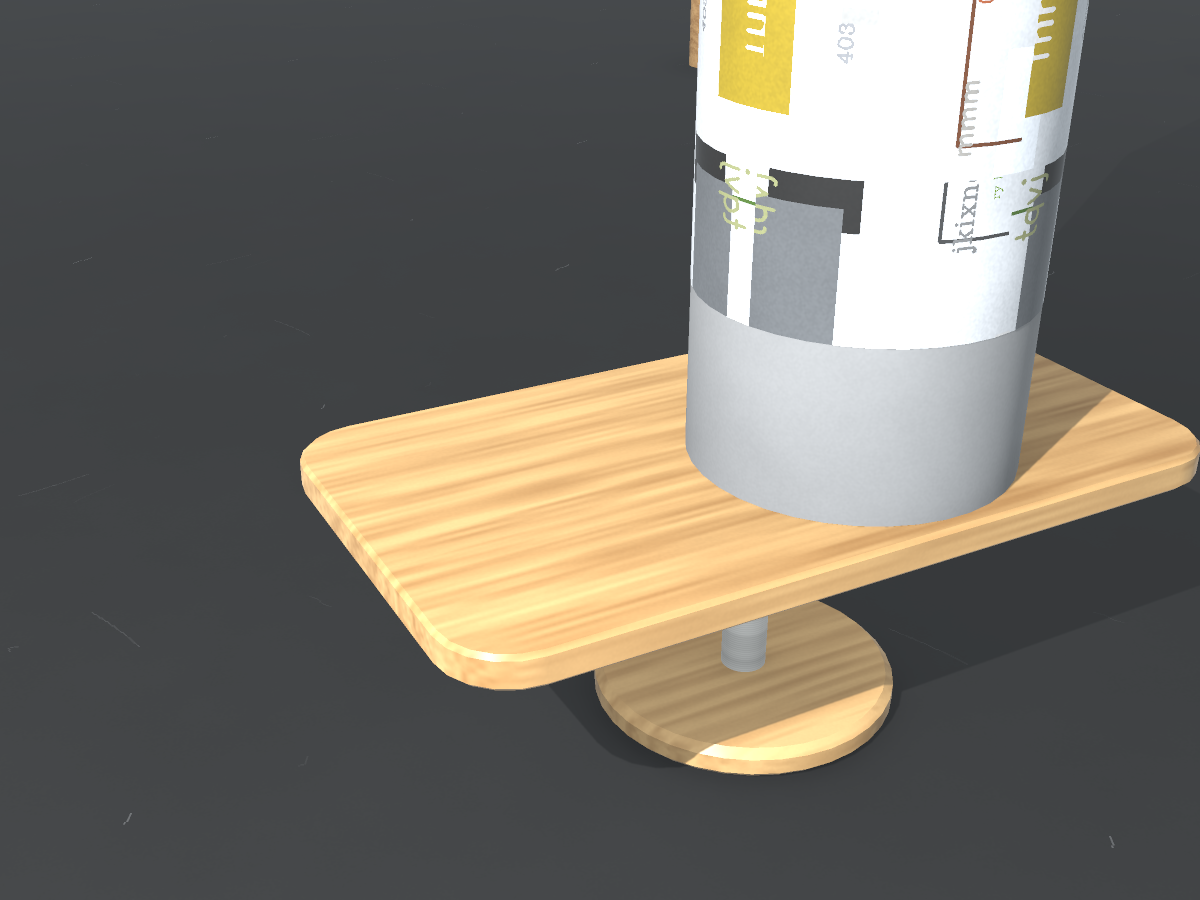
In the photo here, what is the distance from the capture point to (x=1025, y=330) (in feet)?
0.976

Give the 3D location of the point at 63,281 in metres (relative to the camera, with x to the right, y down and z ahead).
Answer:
(-0.233, -0.073, 0.631)

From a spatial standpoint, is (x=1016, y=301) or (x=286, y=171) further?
(x=286, y=171)

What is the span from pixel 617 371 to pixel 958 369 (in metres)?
0.108

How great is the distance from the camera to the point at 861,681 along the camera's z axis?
1.170ft

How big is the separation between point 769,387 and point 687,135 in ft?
1.931

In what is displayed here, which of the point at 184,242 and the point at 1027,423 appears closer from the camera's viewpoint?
the point at 1027,423

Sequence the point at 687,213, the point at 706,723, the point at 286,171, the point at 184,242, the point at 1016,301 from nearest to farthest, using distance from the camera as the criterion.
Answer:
the point at 1016,301 → the point at 706,723 → the point at 184,242 → the point at 687,213 → the point at 286,171

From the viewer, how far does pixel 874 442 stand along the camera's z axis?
0.963 ft

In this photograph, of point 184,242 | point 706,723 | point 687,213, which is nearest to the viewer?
point 706,723

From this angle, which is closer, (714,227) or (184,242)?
(714,227)

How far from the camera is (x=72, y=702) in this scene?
361 millimetres

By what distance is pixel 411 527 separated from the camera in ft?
0.987

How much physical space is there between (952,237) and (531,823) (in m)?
0.155

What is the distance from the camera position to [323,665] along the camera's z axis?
1.231 ft

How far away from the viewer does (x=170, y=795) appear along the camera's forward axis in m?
0.330

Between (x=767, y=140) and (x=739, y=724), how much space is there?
0.140 meters

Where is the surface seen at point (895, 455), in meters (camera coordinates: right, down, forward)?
(0.060, 0.001, 0.295)

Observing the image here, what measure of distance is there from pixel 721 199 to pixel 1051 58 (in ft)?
0.221

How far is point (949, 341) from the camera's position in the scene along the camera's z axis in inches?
11.22

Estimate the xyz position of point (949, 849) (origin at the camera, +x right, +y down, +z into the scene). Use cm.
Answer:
(7.6, 8.7, 31.5)

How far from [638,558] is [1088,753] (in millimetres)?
131

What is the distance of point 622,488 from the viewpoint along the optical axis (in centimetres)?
31.7
